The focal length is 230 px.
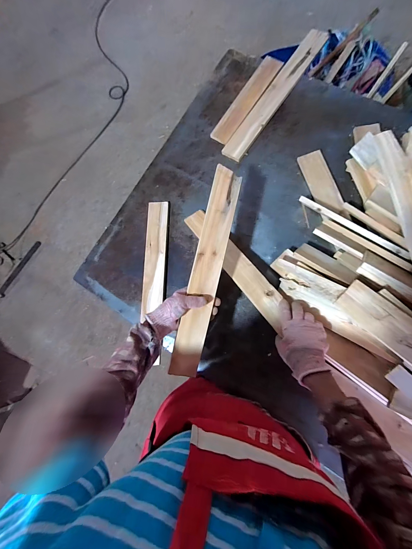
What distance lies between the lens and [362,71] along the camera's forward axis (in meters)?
1.003

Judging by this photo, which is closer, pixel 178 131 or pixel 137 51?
pixel 178 131

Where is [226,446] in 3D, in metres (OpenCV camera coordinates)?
(0.023, 0.192, 0.262)

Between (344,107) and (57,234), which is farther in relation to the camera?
(57,234)

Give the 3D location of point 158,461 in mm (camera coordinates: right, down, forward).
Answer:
(-48, 190, 239)

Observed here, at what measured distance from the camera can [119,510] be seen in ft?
0.625

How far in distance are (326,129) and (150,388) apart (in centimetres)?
147.4

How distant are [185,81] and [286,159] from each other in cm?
120.3

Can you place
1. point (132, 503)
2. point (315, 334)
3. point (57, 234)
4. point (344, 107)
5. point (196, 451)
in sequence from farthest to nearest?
point (57, 234) > point (344, 107) > point (315, 334) > point (196, 451) > point (132, 503)

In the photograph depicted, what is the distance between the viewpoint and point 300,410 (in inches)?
23.32

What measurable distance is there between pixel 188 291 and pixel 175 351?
0.455 feet

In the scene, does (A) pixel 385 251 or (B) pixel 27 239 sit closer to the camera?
(A) pixel 385 251

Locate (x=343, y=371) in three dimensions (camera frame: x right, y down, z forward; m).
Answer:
(0.311, 0.218, 0.528)

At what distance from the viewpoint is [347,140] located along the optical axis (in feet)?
2.349

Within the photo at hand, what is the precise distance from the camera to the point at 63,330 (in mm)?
1468

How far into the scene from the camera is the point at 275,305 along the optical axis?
0.579 metres

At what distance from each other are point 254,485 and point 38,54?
248.2 cm

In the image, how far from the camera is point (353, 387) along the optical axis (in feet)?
1.724

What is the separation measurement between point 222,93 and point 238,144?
22.3cm

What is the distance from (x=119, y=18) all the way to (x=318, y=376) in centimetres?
245.3

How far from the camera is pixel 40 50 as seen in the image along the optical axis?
1.594 meters

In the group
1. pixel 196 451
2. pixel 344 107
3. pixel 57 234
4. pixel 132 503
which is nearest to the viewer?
pixel 132 503

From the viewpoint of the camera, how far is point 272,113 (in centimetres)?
76.1
